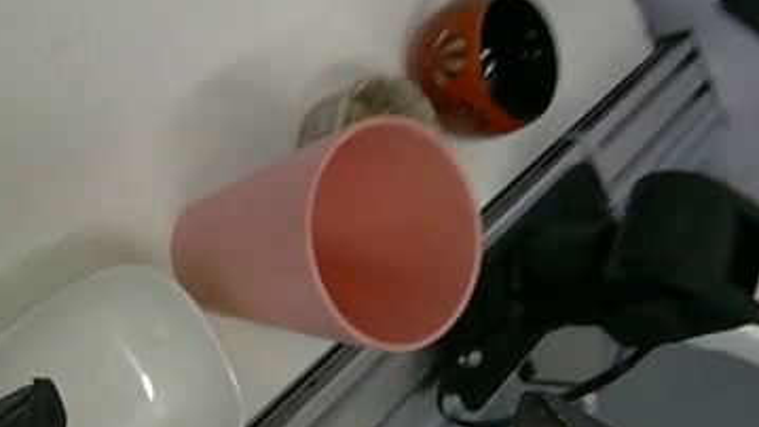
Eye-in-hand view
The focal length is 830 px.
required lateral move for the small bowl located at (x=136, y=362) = Left.
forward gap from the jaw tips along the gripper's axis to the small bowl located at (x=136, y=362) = 13.6 centimetres.
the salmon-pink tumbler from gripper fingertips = 22.1 centimetres.
